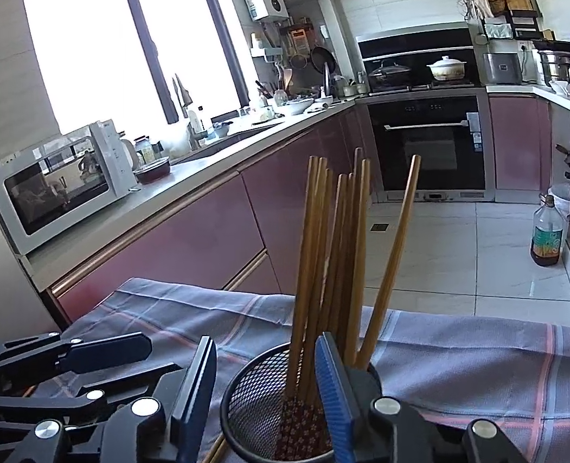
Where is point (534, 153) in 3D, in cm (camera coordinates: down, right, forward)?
(-54.3, 161.1, 166.6)

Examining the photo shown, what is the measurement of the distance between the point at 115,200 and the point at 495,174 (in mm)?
2175

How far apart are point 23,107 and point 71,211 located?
0.605 meters

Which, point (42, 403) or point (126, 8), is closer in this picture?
point (42, 403)

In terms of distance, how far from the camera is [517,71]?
1.566m

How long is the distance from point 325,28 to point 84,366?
2.928 m

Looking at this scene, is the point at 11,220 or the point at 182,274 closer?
the point at 11,220

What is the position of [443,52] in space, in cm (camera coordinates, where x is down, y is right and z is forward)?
(-132.1, 115.5, 196.8)

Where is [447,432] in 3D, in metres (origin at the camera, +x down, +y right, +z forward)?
(0.052, 0.045, 0.069)

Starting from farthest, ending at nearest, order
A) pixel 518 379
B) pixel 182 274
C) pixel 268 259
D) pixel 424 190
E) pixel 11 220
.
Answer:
pixel 424 190, pixel 268 259, pixel 182 274, pixel 11 220, pixel 518 379

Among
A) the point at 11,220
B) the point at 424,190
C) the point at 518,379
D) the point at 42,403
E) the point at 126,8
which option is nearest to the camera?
the point at 42,403

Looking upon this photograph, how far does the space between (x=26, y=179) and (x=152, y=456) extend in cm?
89.4

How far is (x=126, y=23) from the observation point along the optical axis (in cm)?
141.3

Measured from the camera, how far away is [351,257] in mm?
185

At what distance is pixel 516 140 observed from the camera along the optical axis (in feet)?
5.556

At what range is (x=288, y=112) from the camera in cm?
193.4

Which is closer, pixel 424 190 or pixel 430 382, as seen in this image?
pixel 430 382

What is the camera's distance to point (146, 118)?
1585 millimetres

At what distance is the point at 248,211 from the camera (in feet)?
3.782

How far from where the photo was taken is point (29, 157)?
65.7 cm

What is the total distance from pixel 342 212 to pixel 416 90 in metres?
2.126

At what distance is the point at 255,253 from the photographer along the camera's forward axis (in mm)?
1183

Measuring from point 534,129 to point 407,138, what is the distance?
90.1 centimetres
